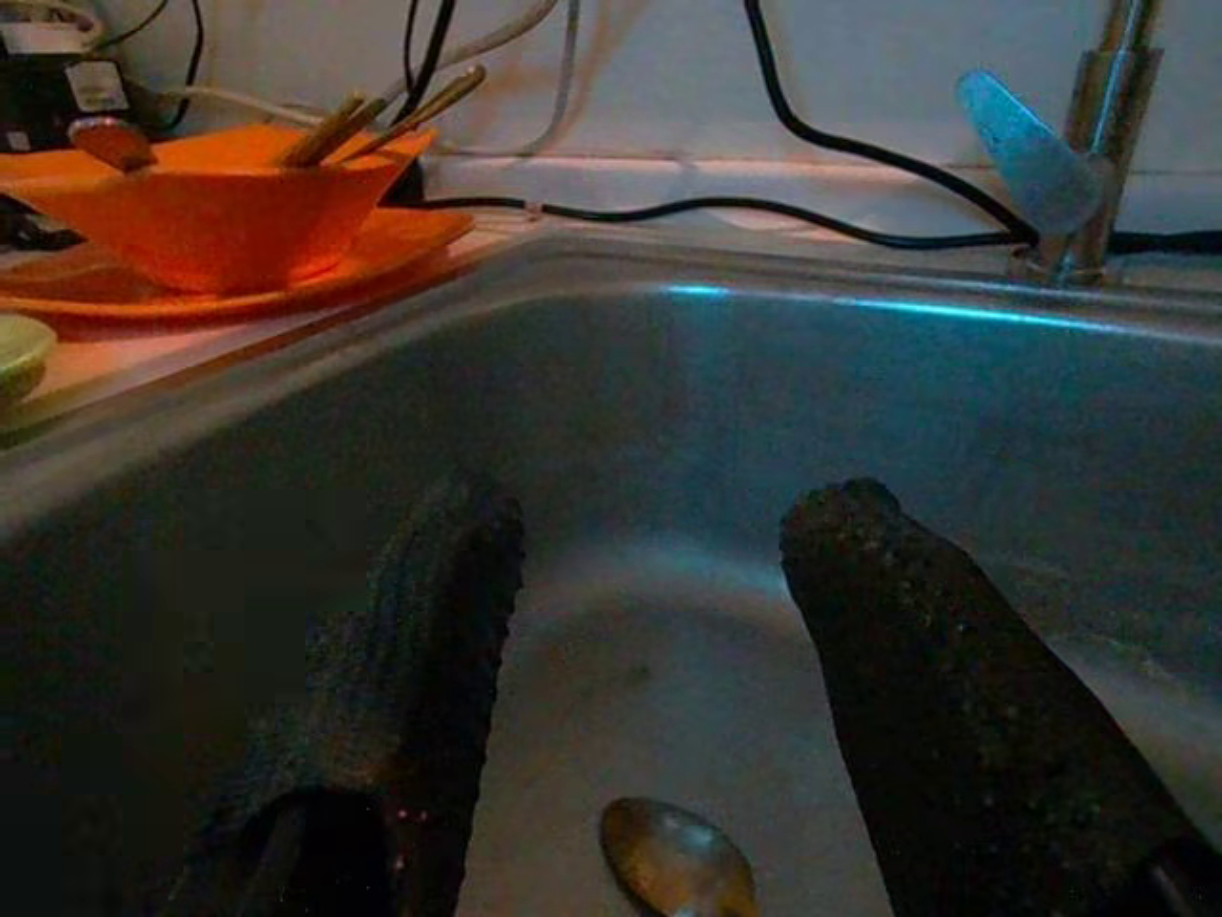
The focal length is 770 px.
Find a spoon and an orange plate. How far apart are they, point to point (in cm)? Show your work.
Spoon: at (676, 864), depth ≈ 28.6 cm
Orange plate: at (83, 281), depth ≈ 35.8 cm
Difference in the image plane ≈ 35.8 cm
Depth difference = 35.8 − 28.6 = 7.2 cm
Total distance = √(difference in the image plane² + depth difference²) = √(35.8² + 7.2²) = 36.5 cm
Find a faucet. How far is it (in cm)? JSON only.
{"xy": [1066, 182], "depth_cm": 28.4}
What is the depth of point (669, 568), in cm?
39.3
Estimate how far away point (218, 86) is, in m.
0.593
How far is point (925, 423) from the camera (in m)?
0.329
